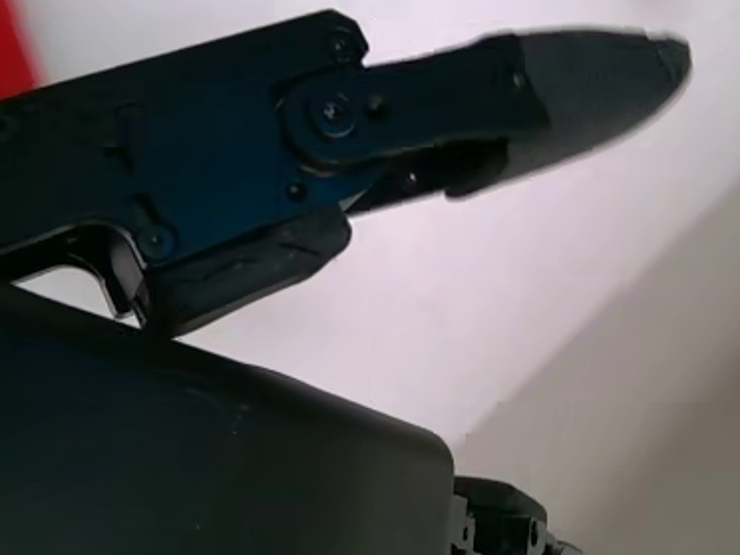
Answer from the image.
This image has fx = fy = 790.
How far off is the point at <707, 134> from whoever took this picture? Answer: Around 76.7 cm.
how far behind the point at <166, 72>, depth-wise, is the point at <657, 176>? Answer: Around 65.6 cm.
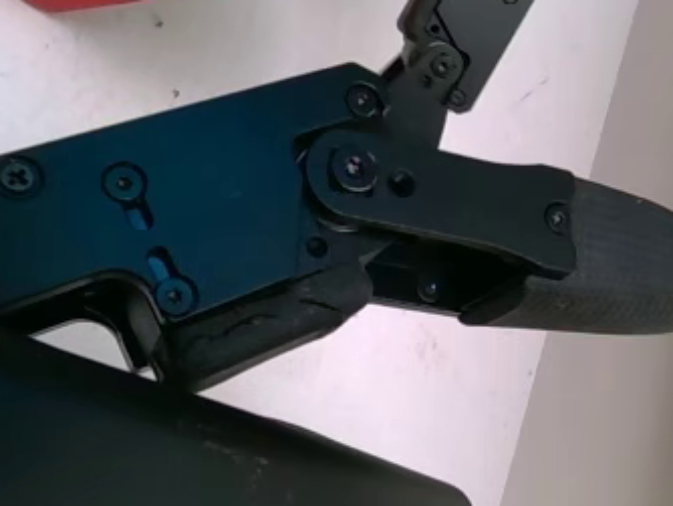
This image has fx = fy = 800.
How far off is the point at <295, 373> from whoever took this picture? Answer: Around 40.8 cm.
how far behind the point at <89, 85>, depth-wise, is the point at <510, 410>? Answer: Around 44.8 cm.
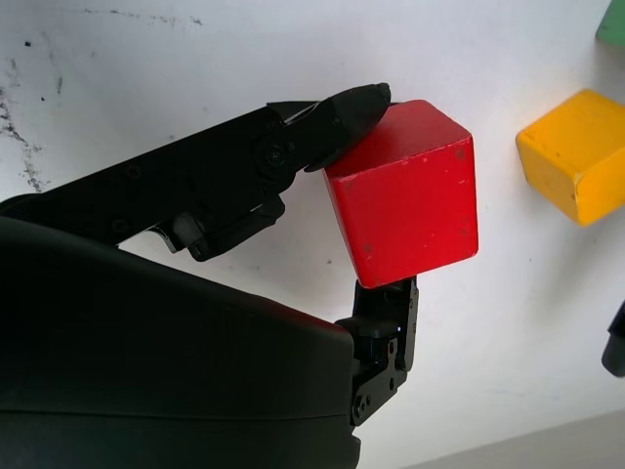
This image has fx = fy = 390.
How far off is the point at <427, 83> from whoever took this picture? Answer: Around 19.1 cm.
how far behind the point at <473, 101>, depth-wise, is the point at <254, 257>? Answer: Around 3.9 cm.
